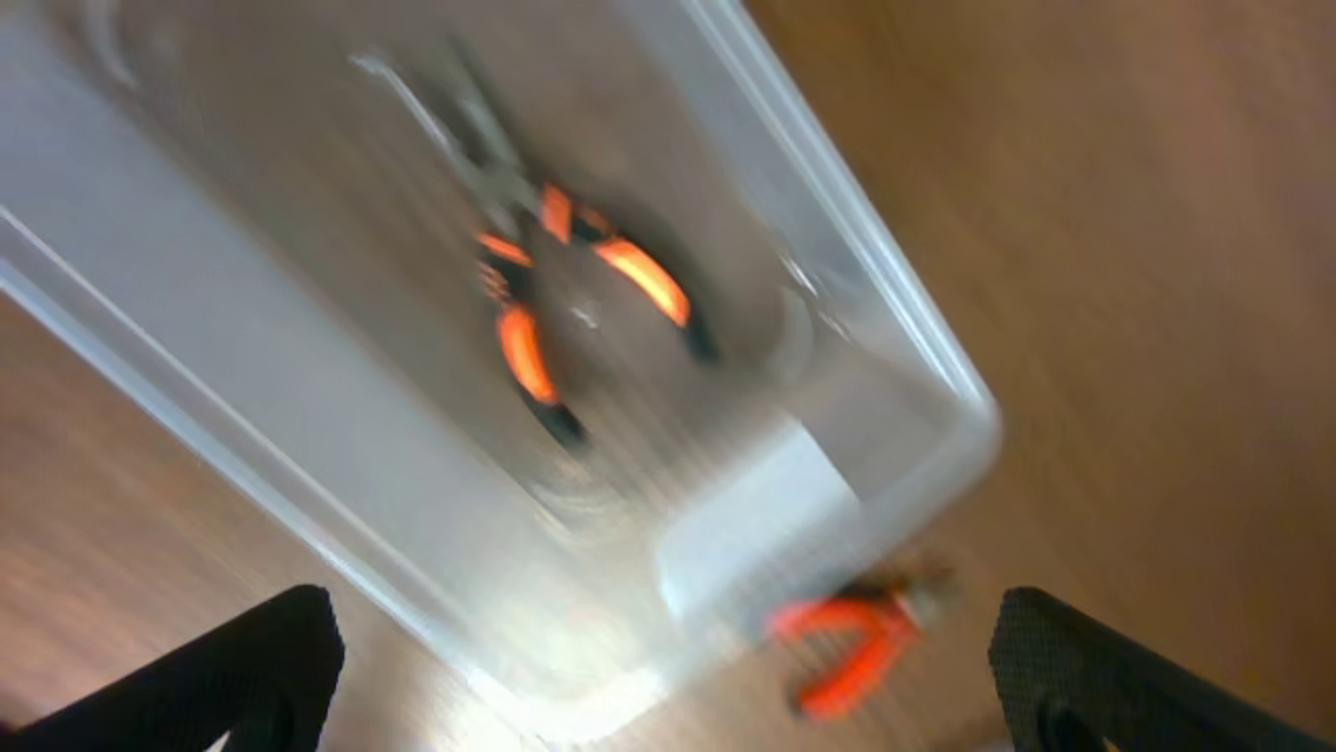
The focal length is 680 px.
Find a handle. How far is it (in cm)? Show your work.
Pixel: (504, 264)
Edge pixels: (495, 237), (557, 440)
Apparent size = sqrt((557 - 495)**2 + (440 - 237)**2) = 212 px
Physical size ~ 9.3 cm
Depth = focal length * physical size / apparent size = 680 * 9.3 / 212 = 29.8 cm
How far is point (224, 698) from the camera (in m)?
0.072
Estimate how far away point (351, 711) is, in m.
0.341
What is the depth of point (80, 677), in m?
0.321
